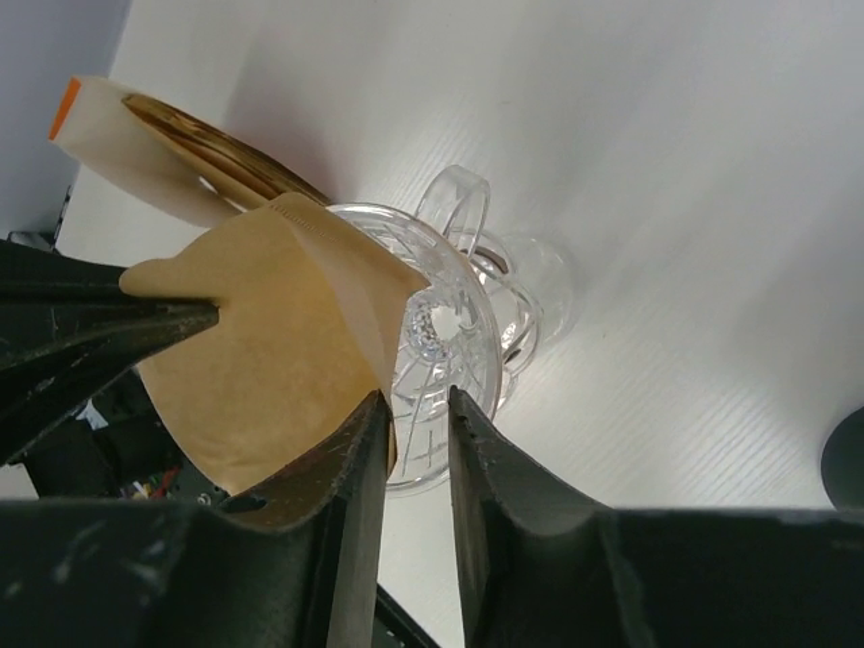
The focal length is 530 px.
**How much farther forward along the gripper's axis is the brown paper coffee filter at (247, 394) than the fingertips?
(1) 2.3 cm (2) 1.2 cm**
1

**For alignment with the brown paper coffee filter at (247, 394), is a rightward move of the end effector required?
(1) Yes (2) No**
2

